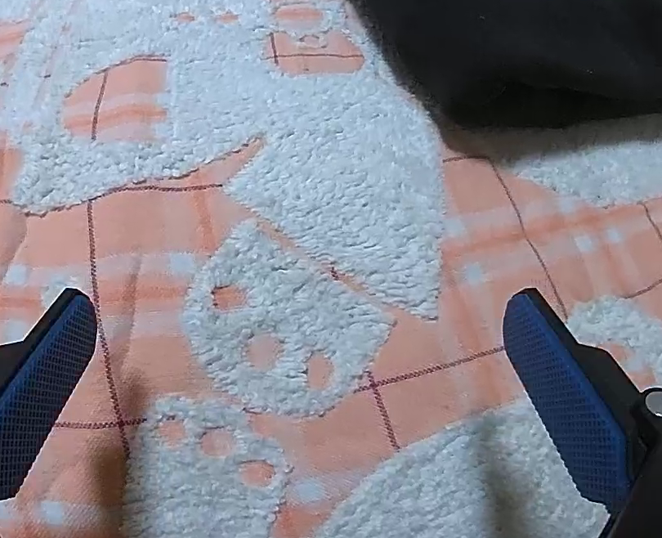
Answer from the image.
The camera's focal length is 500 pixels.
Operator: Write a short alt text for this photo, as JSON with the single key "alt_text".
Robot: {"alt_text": "Two blue-padded gripper fingers over an orange plaid fabric with fluffy white patches, with something black at the top right."}
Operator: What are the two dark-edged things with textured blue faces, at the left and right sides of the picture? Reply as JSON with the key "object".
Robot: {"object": "gripper fingers"}
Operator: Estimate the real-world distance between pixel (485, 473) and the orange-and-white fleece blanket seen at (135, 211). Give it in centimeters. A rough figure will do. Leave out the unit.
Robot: 14
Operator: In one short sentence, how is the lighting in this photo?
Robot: The lighting is fairly soft and indoor-looking, with shadows near the gripper fingers and the dark item.
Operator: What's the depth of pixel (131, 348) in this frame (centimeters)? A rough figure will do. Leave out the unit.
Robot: 14
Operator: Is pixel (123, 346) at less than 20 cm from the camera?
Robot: Yep.
